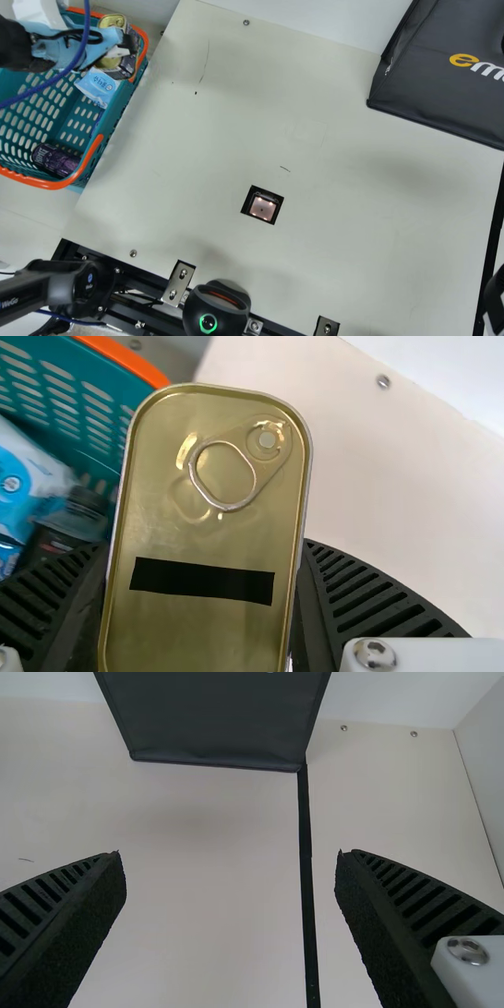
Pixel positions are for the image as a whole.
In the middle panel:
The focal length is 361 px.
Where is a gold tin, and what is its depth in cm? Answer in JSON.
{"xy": [193, 662], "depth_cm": 10.9}
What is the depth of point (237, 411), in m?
0.118
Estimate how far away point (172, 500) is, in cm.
11.5
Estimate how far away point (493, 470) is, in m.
0.387
